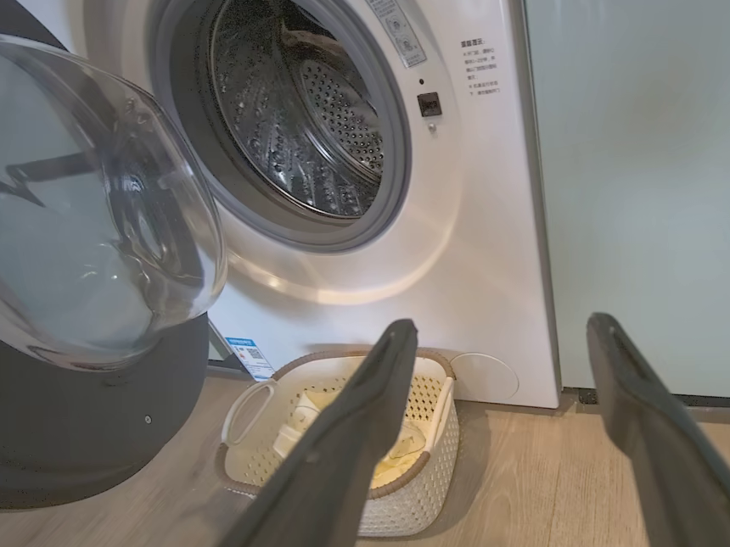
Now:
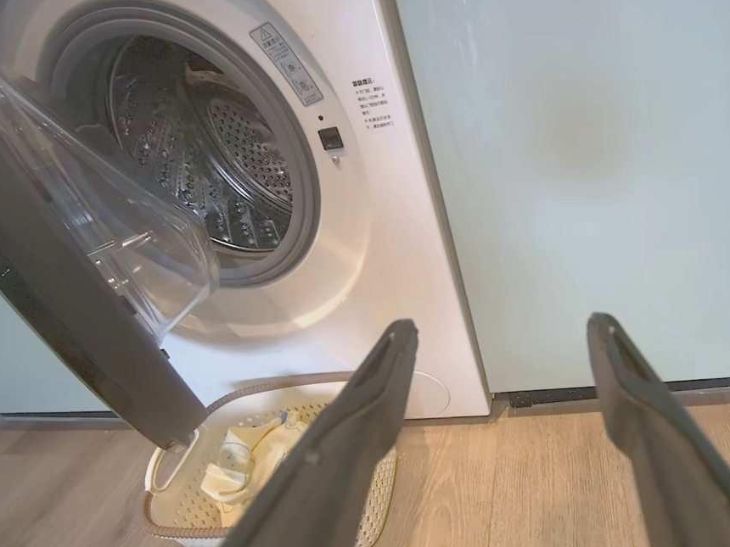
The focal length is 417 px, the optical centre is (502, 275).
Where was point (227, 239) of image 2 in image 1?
[311, 203]
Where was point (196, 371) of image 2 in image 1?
[269, 331]
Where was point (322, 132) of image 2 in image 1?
[421, 97]
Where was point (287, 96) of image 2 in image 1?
[388, 56]
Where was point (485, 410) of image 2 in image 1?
[553, 403]
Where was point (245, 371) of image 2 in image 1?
[322, 335]
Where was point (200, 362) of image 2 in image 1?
[277, 323]
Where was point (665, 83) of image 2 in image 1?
out of view
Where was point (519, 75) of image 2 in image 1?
[649, 39]
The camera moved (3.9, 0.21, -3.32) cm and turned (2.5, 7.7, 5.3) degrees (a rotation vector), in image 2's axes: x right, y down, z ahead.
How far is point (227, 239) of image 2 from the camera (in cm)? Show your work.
In image 1: (311, 203)
Lens distortion: small
Without the rotation = (311, 203) rotated by (-2.5, -7.7, -5.3) degrees = (234, 239)
Disparity in x = 234 − 227 = 7 px, too small to triangulate
Estimated depth ≈ 54.2 cm
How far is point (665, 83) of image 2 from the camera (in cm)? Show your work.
In image 1: out of view, so can't triangulate
Estimated depth ≈ 37.2 cm
